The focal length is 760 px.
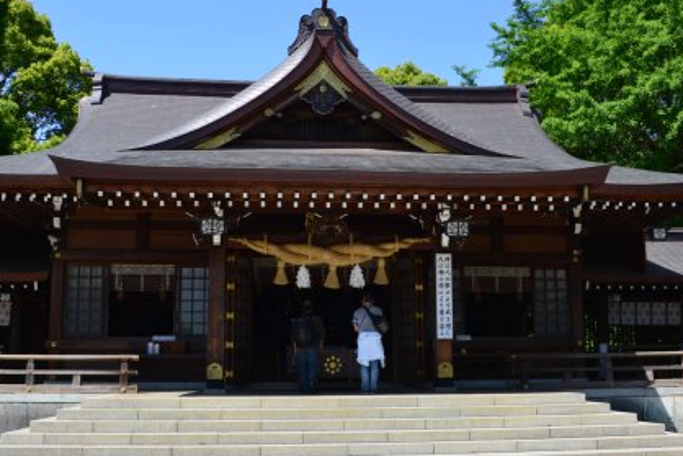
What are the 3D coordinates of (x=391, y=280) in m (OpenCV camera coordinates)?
(1.13, 1.18, 17.13)

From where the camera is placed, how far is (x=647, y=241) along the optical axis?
20404 millimetres

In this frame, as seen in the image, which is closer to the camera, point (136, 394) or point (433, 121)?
point (136, 394)

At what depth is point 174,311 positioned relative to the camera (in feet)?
52.1

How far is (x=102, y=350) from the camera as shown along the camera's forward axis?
15.5 meters

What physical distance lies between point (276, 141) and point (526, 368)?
7.14m

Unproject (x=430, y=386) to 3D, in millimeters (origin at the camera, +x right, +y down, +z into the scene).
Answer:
(1808, 3215, 15330)

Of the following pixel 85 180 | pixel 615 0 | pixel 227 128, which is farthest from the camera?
pixel 615 0

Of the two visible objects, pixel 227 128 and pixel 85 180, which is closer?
pixel 85 180

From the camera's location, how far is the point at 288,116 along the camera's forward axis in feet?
55.2

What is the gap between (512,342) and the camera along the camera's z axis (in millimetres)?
16373

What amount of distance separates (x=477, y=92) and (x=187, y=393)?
12.6 meters

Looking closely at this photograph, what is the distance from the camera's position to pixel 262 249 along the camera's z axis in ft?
48.7

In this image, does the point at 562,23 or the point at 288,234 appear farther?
the point at 562,23

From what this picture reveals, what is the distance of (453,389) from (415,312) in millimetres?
2203

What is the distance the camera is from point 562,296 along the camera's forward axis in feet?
54.9

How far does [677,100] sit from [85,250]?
1984cm

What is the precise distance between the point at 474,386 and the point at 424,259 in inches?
112

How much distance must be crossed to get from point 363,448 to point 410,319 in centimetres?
561

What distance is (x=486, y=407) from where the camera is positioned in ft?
41.3

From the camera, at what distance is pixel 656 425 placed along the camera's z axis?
12.3 m

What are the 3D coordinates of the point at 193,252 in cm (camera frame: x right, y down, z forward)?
(-306, 51, 1579)

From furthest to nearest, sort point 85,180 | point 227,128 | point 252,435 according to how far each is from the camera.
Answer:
point 227,128 > point 85,180 > point 252,435
